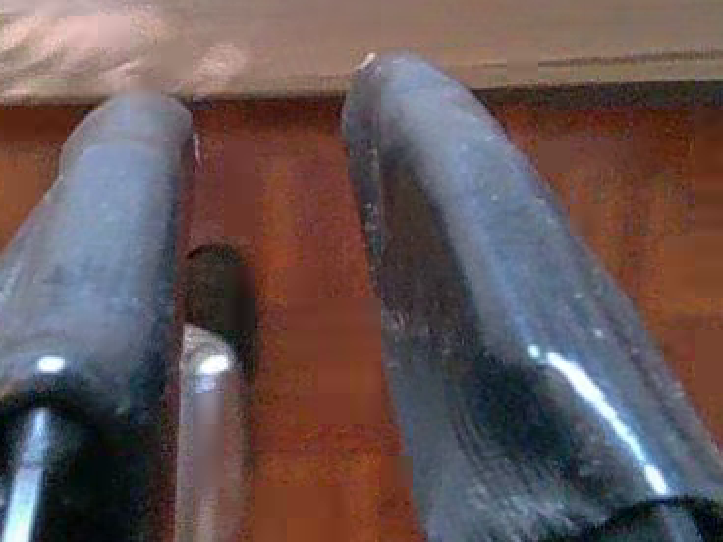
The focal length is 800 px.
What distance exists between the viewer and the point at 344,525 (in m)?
0.745

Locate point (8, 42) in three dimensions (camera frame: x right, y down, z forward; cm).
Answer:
(-17.3, -11.2, 35.4)

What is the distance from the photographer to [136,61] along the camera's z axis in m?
0.378

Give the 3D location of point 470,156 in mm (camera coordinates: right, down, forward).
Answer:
(10, -11, 72)

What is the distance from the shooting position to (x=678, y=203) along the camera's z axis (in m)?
0.762

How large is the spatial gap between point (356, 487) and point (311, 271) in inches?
8.09

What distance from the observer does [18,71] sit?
1.252ft

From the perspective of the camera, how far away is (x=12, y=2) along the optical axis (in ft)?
1.039

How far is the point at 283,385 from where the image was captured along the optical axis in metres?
0.717

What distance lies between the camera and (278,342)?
0.710 meters

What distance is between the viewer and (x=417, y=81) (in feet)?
0.277

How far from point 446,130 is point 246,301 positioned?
600 mm

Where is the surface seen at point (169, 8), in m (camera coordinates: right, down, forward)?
(-0.085, -0.116, 0.327)

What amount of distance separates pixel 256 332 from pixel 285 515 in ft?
0.572

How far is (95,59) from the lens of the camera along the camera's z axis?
37.4cm
